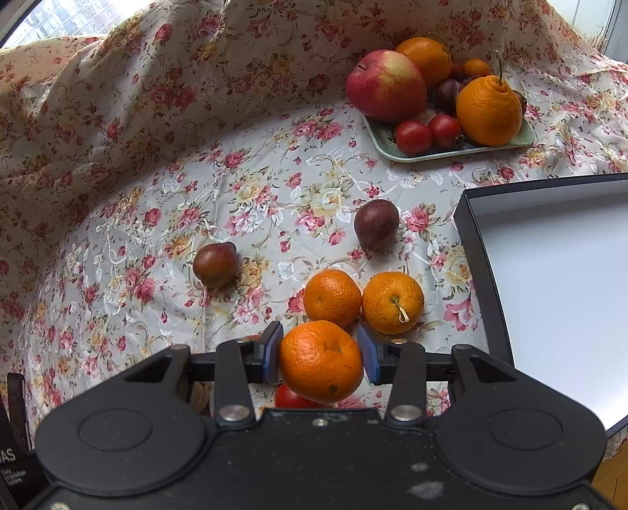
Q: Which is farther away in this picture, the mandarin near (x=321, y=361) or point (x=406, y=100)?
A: point (x=406, y=100)
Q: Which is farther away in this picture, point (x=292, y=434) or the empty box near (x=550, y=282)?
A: the empty box near (x=550, y=282)
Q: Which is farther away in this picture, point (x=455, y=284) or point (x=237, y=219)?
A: point (x=237, y=219)
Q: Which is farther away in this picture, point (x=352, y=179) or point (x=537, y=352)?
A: point (x=352, y=179)
